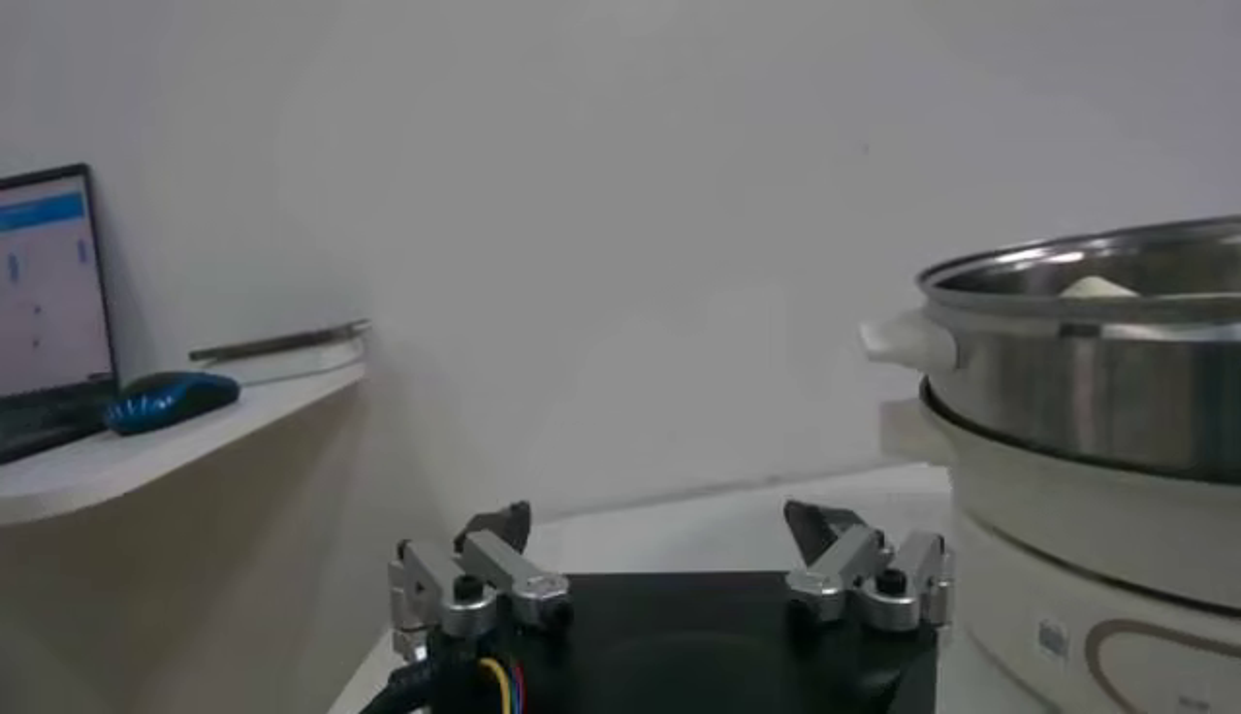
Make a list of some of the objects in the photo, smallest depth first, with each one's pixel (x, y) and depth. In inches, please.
white electric steamer pot: [1081, 396], 10.2 in
white food item: [1094, 286], 14.9 in
blue computer mouse: [156, 400], 18.2 in
laptop: [57, 357], 26.7 in

